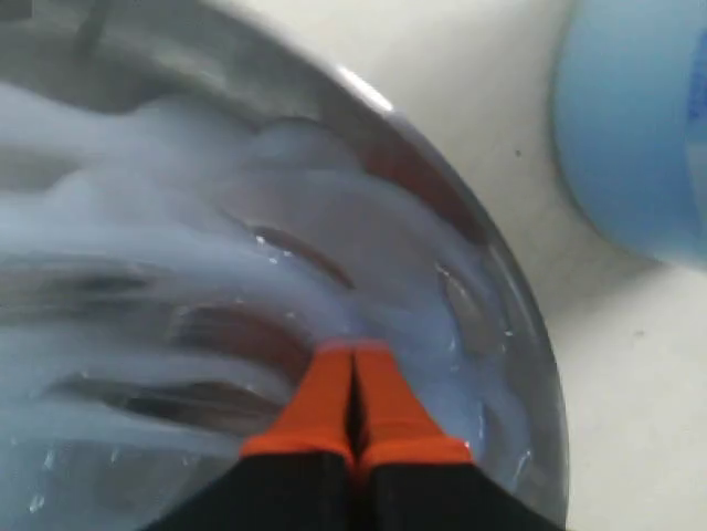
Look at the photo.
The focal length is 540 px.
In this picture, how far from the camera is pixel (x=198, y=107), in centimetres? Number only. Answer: 10.2
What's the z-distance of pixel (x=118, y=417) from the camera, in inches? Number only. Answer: 4.4
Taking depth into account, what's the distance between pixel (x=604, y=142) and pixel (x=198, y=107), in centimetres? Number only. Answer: 8.0
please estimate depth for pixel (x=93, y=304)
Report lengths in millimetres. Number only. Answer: 106
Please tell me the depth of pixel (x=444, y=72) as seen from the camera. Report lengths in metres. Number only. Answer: 0.115
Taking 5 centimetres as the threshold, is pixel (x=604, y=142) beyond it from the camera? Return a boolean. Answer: true
